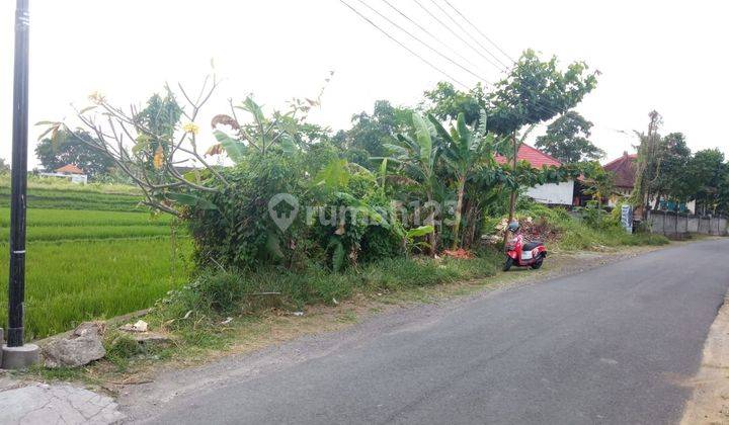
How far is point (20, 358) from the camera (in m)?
4.727
